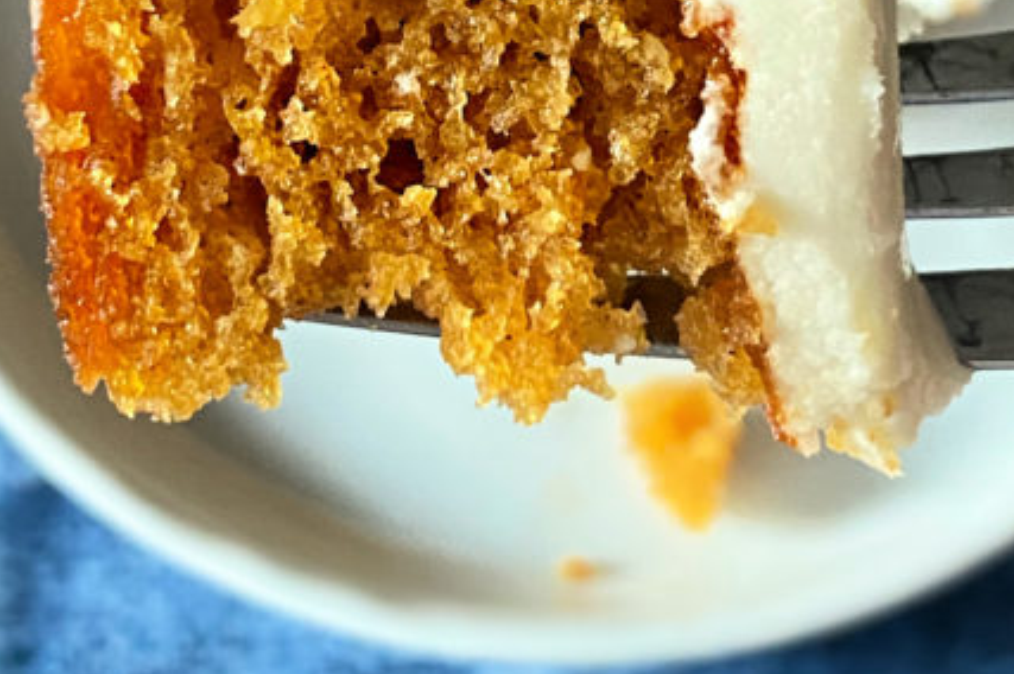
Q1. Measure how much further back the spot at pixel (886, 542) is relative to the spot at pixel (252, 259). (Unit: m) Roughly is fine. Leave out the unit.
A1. 0.05

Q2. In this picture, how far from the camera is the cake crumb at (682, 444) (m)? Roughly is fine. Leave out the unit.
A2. 0.28

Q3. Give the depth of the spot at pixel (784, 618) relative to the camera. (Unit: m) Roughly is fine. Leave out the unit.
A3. 0.27

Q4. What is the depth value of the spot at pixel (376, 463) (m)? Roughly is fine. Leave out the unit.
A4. 0.29

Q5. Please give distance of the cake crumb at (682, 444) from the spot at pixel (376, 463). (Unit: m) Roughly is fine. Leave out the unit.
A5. 0.03

